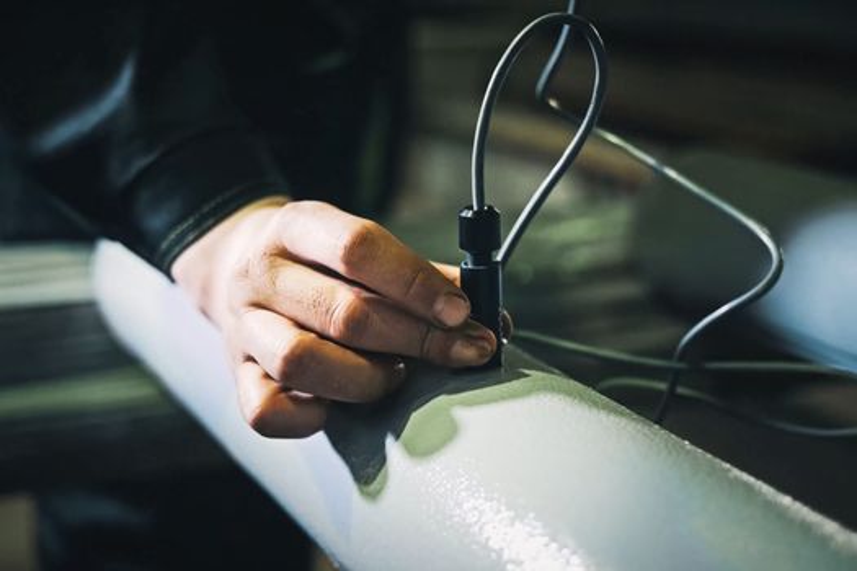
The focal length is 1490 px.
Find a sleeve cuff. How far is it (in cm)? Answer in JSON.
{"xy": [195, 193], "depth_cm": 68.9}
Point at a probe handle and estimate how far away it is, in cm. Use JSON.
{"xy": [484, 271], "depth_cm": 52.3}
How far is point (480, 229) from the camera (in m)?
0.520
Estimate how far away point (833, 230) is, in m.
0.770
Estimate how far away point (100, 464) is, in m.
0.834
